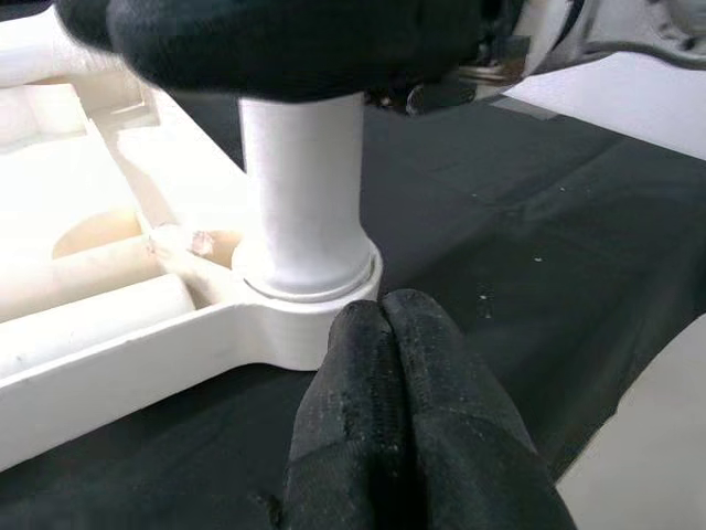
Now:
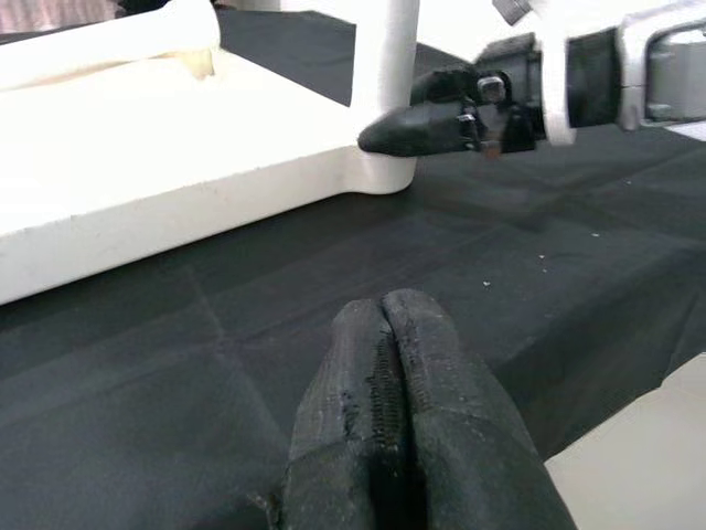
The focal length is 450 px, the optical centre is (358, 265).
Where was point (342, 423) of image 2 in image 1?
on the gripper
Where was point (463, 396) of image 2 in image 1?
on the gripper
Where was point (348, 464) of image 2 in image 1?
on the gripper
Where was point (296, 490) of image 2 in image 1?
on the gripper
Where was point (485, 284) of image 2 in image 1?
hidden
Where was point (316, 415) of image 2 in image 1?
on the gripper
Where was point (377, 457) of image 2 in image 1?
on the gripper
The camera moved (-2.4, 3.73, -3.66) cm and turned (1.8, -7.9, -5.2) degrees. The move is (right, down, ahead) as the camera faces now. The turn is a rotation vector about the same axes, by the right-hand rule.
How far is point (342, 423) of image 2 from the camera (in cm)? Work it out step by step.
Same point in image 1: it moves with the camera, so can't triangulate
Estimated depth ≈ 6.1 cm
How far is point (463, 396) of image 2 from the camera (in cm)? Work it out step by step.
Same point in image 1: it moves with the camera, so can't triangulate
Estimated depth ≈ 6.4 cm
